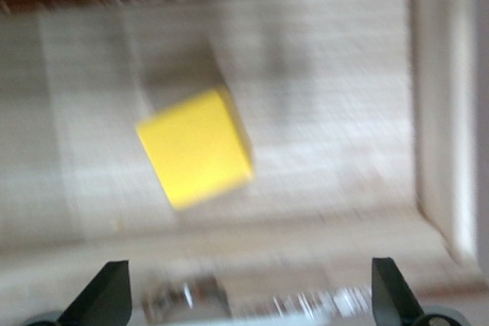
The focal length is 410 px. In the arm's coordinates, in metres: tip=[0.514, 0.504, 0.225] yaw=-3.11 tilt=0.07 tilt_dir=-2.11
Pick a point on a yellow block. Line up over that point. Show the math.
Yellow block: at (194, 143)
Going straight down, the gripper lands at: (254, 195)
Offset right in the image ≈ -0.031 m
Offset up in the image ≈ 0.042 m
Image right, in the arm's axes = (cos(yaw), sin(yaw)) = (cos(-3.11), sin(-3.11)) = (-1.000, -0.032)
Image up, in the arm's axes = (-sin(yaw), cos(yaw)) = (0.032, -1.000)
Move = offset right * image right + offset up * image up = -0.031 * (-1.000, -0.032) + 0.042 * (0.032, -1.000) = (0.032, -0.041) m
Target = tip + move = (0.514, 0.504) + (0.032, -0.041) = (0.546, 0.463) m
Length of the move = sqrt(0.032^2 + (-0.041)^2) = 0.052 m
Lined up before moving (within 0.02 m)? 0.052 >= 0.02, so no
